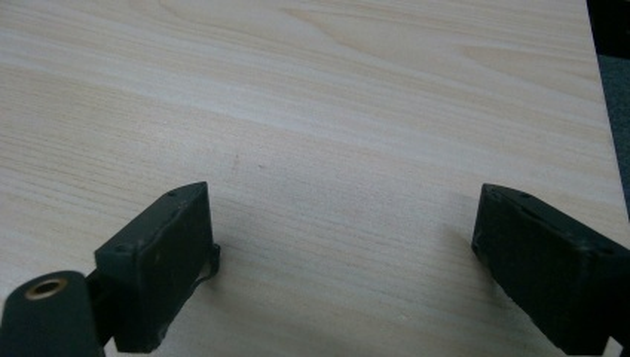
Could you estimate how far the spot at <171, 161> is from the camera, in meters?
0.117 m
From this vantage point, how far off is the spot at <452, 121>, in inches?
5.0 in
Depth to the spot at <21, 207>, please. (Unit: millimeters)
109 mm
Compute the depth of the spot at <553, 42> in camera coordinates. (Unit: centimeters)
14.9 cm
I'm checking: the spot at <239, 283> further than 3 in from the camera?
yes
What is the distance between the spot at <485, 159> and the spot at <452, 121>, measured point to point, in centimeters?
2.0 cm
